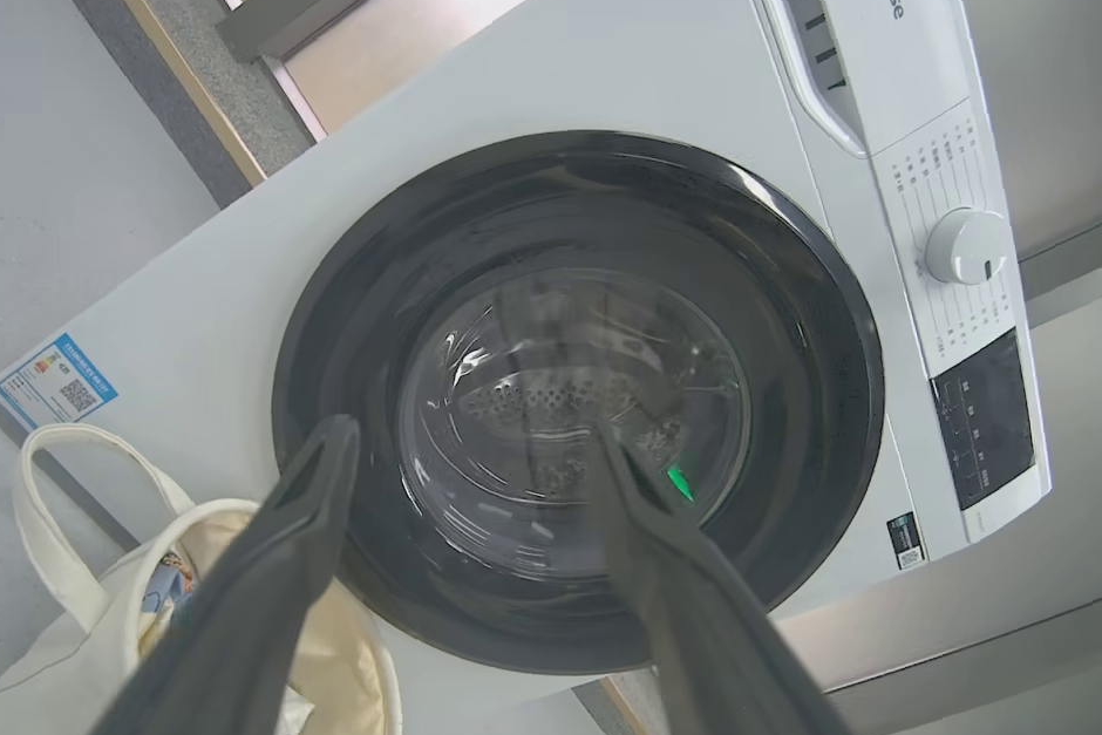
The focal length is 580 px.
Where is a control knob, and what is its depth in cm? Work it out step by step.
Pixel: (963, 246)
Endpoints: (926, 246), (1007, 246)
Size in the image = 1007 - 926 = 81 px
Real size ≈ 5.7 cm
Depth = focal length * real size / size in the image = 580 * 5.7 / 81 = 40.8 cm
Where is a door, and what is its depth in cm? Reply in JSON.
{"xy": [797, 433], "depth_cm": 45.1}
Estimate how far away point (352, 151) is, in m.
0.380
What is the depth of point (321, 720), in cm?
53.9
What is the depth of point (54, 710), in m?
0.334
